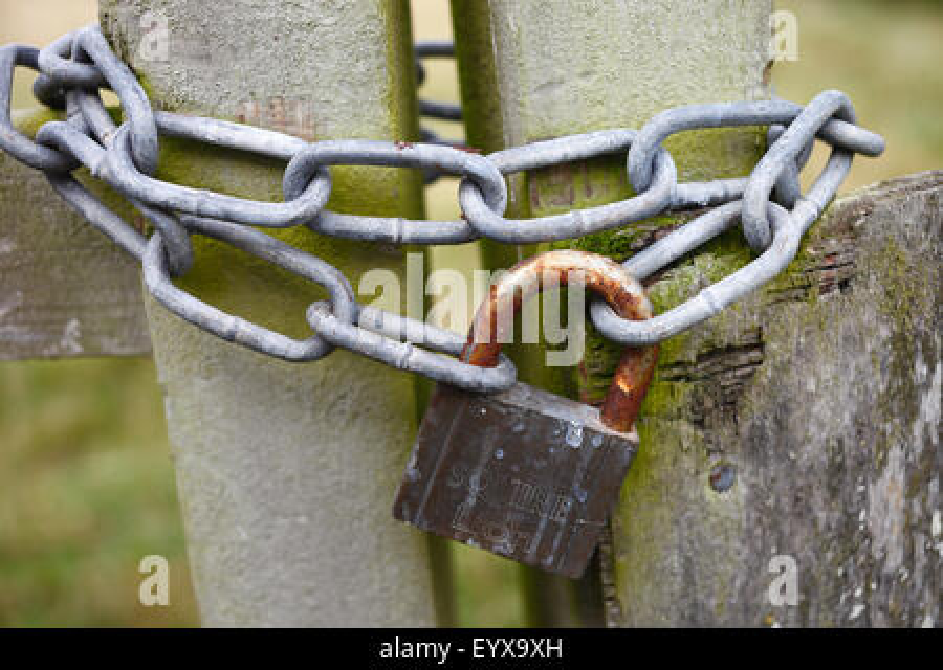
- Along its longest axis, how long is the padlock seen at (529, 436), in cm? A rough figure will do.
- around 8 cm
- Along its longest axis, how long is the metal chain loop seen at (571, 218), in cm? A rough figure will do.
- around 5 cm
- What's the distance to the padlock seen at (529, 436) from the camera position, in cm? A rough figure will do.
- It's 30 cm away.
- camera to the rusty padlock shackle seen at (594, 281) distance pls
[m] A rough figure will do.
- I'd estimate 0.29 m.
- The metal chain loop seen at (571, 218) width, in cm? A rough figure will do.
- I'd say 2 cm.
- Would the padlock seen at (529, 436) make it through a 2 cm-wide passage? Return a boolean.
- false
